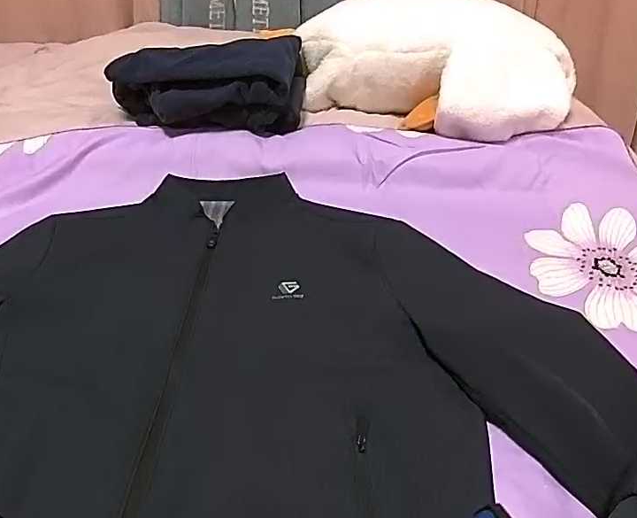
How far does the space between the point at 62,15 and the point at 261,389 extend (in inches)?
54.74

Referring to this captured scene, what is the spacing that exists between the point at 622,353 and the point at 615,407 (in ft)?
0.26

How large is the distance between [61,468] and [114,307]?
19.9 cm

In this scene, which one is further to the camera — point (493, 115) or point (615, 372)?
point (493, 115)

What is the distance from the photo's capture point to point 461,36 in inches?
31.47

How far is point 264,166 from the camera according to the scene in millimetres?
790

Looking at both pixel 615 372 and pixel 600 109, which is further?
pixel 600 109

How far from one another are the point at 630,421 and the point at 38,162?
858 mm

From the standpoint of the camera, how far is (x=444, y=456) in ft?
1.30

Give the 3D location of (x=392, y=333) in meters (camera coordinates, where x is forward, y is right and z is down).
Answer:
(0.504, 0.069, 0.068)

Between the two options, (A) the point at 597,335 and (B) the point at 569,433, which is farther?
(A) the point at 597,335

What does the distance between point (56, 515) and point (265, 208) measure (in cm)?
46.6

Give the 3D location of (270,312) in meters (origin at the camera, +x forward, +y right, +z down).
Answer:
(0.543, -0.048, 0.053)

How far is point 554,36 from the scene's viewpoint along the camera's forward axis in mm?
851

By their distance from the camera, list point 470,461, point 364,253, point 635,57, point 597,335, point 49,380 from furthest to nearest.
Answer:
point 635,57 → point 364,253 → point 597,335 → point 49,380 → point 470,461

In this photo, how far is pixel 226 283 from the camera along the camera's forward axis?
58.1cm

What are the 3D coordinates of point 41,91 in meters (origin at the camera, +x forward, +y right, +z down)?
(1.061, -0.591, -0.396)

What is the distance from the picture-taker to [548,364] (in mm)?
454

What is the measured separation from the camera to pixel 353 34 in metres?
0.86

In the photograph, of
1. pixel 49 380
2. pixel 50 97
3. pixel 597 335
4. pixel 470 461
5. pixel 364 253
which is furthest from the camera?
pixel 50 97

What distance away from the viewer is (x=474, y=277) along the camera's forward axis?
59.8 centimetres

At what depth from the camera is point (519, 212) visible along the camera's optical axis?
0.75 m

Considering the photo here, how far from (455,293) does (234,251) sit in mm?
257
